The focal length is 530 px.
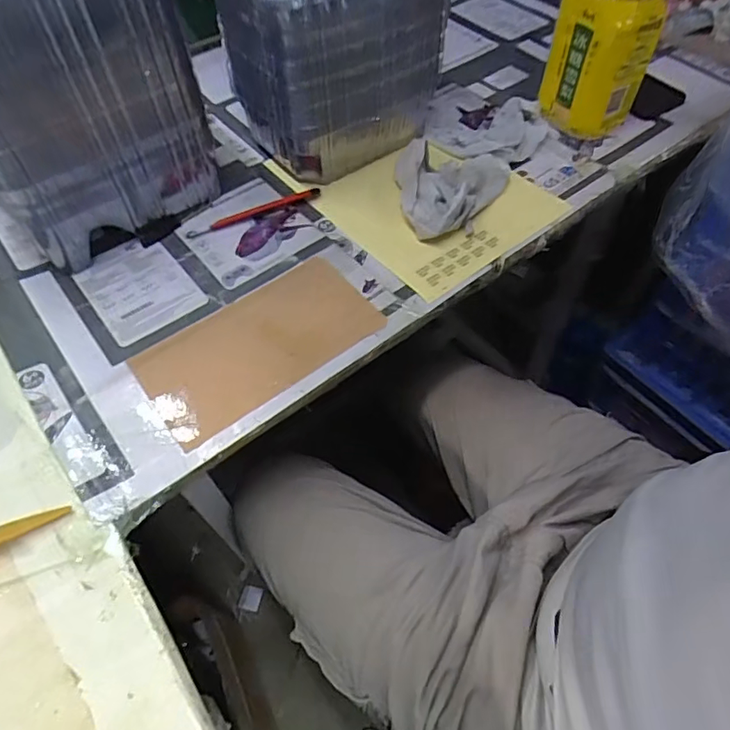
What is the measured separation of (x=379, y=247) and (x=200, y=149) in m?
0.21

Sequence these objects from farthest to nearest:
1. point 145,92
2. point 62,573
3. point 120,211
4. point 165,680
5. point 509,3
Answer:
point 509,3
point 120,211
point 145,92
point 62,573
point 165,680

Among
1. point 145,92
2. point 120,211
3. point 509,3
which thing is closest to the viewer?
point 145,92

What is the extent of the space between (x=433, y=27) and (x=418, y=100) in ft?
0.23

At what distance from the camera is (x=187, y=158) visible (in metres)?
0.53

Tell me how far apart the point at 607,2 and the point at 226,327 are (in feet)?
1.63

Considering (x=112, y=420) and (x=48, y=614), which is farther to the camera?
(x=112, y=420)

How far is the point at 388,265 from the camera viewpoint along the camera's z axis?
1.721ft

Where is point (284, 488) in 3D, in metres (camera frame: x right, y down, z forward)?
(-0.083, 0.128, 0.549)

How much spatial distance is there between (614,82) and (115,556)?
0.65 metres

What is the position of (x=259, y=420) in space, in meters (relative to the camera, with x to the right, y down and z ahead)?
(-0.086, 0.046, 0.432)

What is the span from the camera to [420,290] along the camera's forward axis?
1.652 feet

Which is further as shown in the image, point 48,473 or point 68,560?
point 48,473

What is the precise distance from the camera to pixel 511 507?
527 millimetres

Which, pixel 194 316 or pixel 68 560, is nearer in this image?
pixel 68 560

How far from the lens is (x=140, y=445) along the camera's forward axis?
41.6 cm

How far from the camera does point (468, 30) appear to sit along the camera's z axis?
77.0 centimetres

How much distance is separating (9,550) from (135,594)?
3.97 inches

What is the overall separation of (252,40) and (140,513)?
438 millimetres

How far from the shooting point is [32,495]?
0.39 metres

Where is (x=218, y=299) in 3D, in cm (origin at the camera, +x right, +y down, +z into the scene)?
(-14.0, -6.3, 50.8)

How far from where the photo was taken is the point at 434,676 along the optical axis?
452 mm

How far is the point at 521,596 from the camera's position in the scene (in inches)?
18.00
